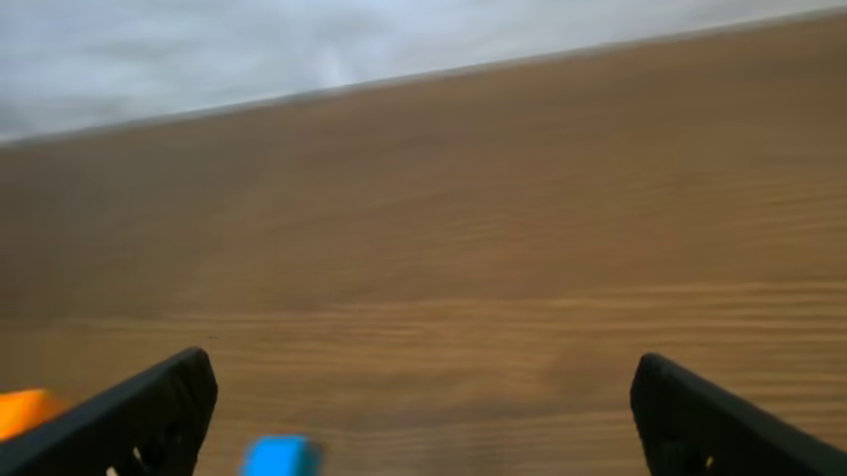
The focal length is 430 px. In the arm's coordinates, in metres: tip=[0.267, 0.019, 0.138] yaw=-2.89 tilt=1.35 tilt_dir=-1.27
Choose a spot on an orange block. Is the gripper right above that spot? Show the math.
Orange block: at (31, 407)
Going straight down, the gripper lands: below the image
Offset right in the image ≈ -0.312 m
Offset up in the image ≈ 0.092 m
Image right, in the arm's axes = (cos(yaw), sin(yaw)) = (cos(-2.89), sin(-2.89)) = (-0.969, -0.249)
Image up, in the arm's axes = (-sin(yaw), cos(yaw)) = (0.249, -0.969)
Move = offset right × image right + offset up × image up = -0.312 × (-0.969, -0.249) + 0.092 × (0.249, -0.969) = (0.325, -0.011) m
Target = tip + move = (0.267, 0.019) + (0.325, -0.011) = (0.592, 0.008) m
Distance to move = √(0.325² + (-0.011)²) = 0.325 m
Lined up (within 0.02 m)? 0.325 ≥ 0.02, so no
